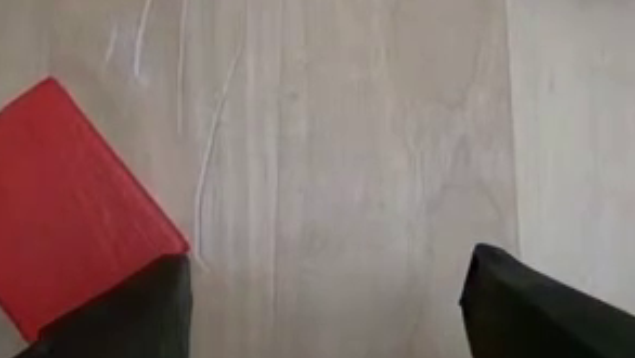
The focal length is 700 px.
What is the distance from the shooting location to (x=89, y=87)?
138 mm

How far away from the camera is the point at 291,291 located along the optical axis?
0.134 metres

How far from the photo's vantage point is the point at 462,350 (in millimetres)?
135

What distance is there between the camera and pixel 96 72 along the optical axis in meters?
0.139

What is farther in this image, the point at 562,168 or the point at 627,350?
the point at 562,168

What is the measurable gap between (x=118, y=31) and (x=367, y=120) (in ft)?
0.177

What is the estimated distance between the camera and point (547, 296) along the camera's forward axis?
0.093 metres

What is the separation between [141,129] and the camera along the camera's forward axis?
0.137 meters

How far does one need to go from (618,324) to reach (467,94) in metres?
0.070

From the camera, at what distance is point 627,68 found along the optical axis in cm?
15.2

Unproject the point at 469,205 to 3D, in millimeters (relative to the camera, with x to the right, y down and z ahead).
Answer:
(30, 5, 141)

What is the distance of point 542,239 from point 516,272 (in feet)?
0.138

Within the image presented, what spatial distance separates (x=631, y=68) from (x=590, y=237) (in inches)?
1.50

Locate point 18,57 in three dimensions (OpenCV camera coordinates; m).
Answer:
(-0.060, -0.024, 0.138)

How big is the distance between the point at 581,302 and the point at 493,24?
0.077 m

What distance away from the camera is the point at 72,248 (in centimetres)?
11.1

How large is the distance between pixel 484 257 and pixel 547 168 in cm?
4.4

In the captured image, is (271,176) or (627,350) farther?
(271,176)

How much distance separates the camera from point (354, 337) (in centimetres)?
13.3

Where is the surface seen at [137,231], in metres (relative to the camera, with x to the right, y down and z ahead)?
(-0.029, 0.008, 0.113)
